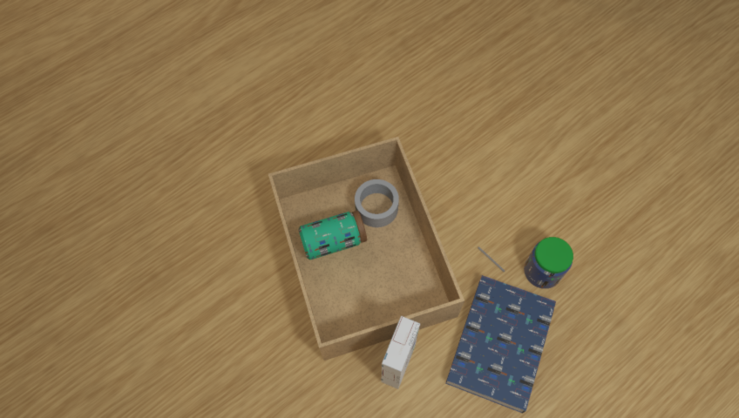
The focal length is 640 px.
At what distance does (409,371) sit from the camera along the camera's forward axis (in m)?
1.324

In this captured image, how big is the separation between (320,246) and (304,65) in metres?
0.542

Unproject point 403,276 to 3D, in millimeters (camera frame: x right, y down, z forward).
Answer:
(74, 149, 1409)

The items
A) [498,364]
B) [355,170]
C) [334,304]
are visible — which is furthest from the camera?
[355,170]

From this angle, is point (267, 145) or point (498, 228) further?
point (267, 145)

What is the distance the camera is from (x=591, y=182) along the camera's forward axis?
1.505 metres

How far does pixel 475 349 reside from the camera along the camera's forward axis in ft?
4.289

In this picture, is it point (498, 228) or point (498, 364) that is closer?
point (498, 364)

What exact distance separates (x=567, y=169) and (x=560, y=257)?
29.8 centimetres

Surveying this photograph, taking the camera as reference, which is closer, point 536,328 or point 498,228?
point 536,328

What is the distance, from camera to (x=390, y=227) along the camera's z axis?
145.9 cm

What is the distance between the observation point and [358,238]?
1.387 meters

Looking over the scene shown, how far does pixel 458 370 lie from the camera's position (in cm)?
129.0

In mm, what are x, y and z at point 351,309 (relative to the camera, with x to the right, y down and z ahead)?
(-39, 217, 1379)

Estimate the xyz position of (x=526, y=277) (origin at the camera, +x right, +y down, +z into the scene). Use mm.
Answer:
(344, 150, 1397)

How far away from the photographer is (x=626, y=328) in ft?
4.449

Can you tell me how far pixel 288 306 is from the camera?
1.386m

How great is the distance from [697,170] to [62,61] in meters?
1.622

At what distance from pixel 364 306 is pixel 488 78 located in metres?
0.678

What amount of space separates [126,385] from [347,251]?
539 millimetres

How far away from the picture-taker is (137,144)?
5.135 feet

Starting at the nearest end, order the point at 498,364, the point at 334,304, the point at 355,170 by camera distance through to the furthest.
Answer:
the point at 498,364 < the point at 334,304 < the point at 355,170

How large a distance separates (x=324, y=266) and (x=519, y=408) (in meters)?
0.506
